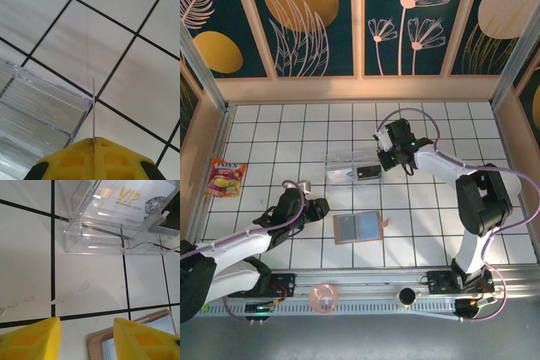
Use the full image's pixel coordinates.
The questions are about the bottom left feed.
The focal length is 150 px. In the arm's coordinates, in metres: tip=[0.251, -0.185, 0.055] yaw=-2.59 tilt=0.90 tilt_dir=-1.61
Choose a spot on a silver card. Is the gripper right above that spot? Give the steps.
Silver card: pixel (134, 198)
Where the gripper would land: (55, 320)
Offset right in the picture ≈ 0.051 m
Offset up in the picture ≈ 0.113 m
Picture right, in the arm's axes = (cos(yaw), sin(yaw)) = (cos(-2.59), sin(-2.59)) = (-0.852, -0.524)
Picture up, in the arm's axes = (-sin(yaw), cos(yaw)) = (0.524, -0.852)
Move = offset right × picture right + offset up × picture up = 0.051 × (-0.852, -0.524) + 0.113 × (0.524, -0.852) = (0.016, -0.123) m
New position = tip + move = (0.251, -0.185) + (0.016, -0.123) = (0.267, -0.308) m
Distance to move = √(0.016² + (-0.123)²) = 0.124 m
Lined up (within 0.02 m)? 0.124 ≥ 0.02, so no
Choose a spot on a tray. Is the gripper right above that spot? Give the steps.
Tray: pixel (92, 240)
Where the gripper would land: (55, 320)
Offset right in the picture ≈ 0.040 m
Offset up in the picture ≈ 0.087 m
Picture right, in the arm's axes = (cos(yaw), sin(yaw)) = (cos(-2.59), sin(-2.59)) = (-0.852, -0.524)
Picture up, in the arm's axes = (-sin(yaw), cos(yaw)) = (0.524, -0.852)
Move = offset right × picture right + offset up × picture up = 0.040 × (-0.852, -0.524) + 0.087 × (0.524, -0.852) = (0.012, -0.095) m
New position = tip + move = (0.251, -0.185) + (0.012, -0.095) = (0.263, -0.280) m
Distance to move = √(0.012² + (-0.095)²) = 0.096 m
Lined up (within 0.02 m)? 0.096 ≥ 0.02, so no
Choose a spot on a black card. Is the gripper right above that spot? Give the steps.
Black card: pixel (175, 212)
Where the gripper would land: (55, 320)
Offset right in the picture ≈ 0.124 m
Offset up in the picture ≈ 0.125 m
Picture right, in the arm's axes = (cos(yaw), sin(yaw)) = (cos(-2.59), sin(-2.59)) = (-0.852, -0.524)
Picture up, in the arm's axes = (-sin(yaw), cos(yaw)) = (0.524, -0.852)
Move = offset right × picture right + offset up × picture up = 0.124 × (-0.852, -0.524) + 0.125 × (0.524, -0.852) = (-0.040, -0.171) m
New position = tip + move = (0.251, -0.185) + (-0.040, -0.171) = (0.211, -0.356) m
Distance to move = √((-0.040)² + (-0.171)²) = 0.176 m
Lined up (within 0.02 m)? 0.176 ≥ 0.02, so no
